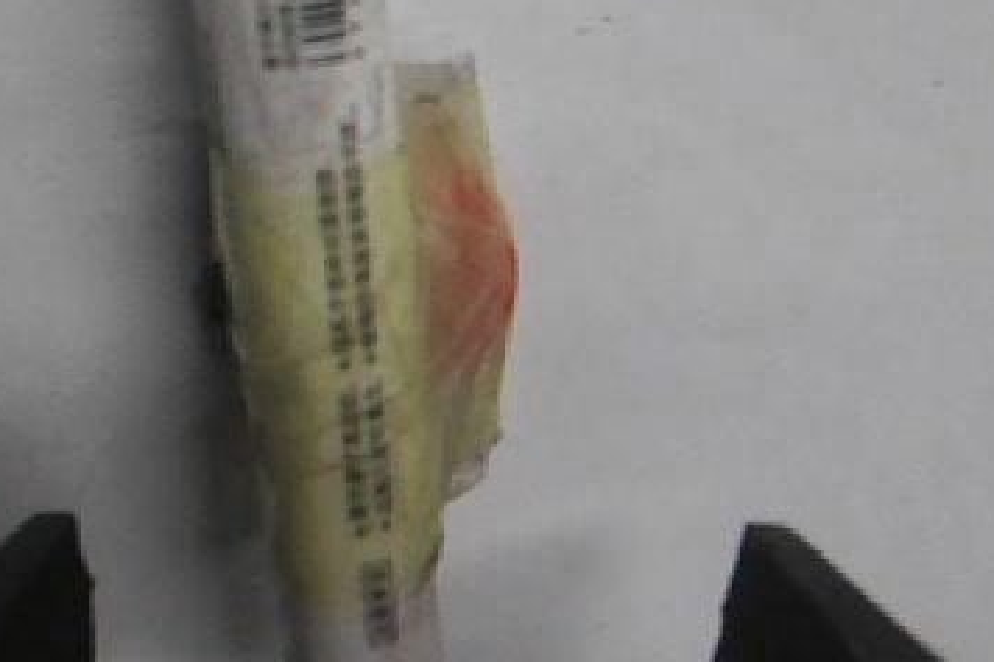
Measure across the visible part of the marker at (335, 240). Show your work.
Physical size ≈ 1.6 cm
Edges: (224, 255), (415, 231)
Size in pixels = sqrt((415 - 224)^2 + (255 - 231)^2) = 193 px
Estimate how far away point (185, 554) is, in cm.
15.7
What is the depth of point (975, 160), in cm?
15.6
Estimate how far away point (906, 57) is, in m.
0.150
